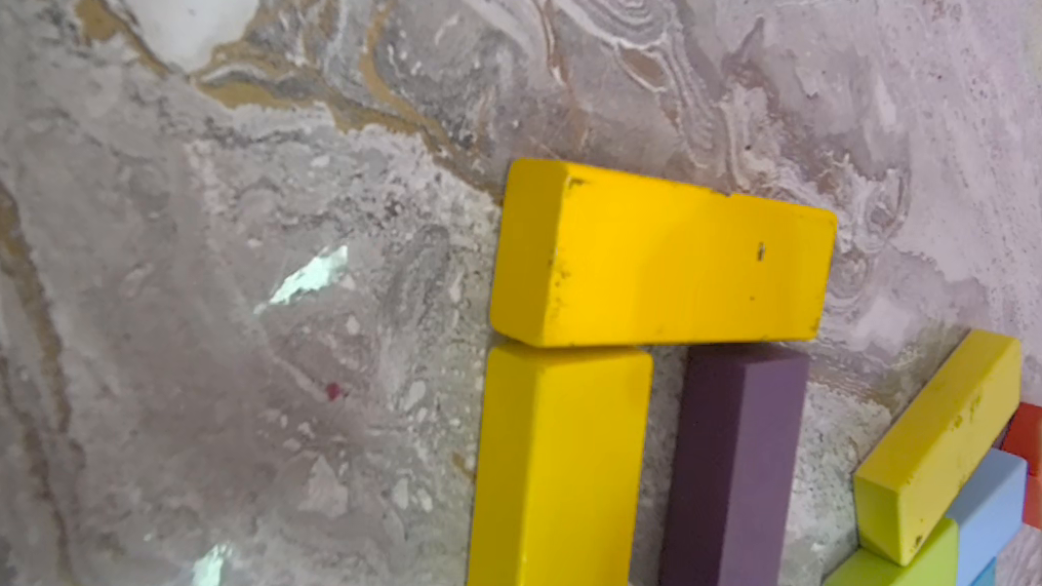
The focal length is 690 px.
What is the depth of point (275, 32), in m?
0.10
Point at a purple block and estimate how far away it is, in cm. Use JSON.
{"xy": [730, 484], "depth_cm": 15.5}
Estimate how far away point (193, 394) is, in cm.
10.0
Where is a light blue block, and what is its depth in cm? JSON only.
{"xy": [992, 510], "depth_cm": 25.1}
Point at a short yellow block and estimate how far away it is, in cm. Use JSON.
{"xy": [556, 517], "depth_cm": 12.4}
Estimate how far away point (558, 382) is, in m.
0.12
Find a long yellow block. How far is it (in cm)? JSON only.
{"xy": [659, 256], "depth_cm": 13.0}
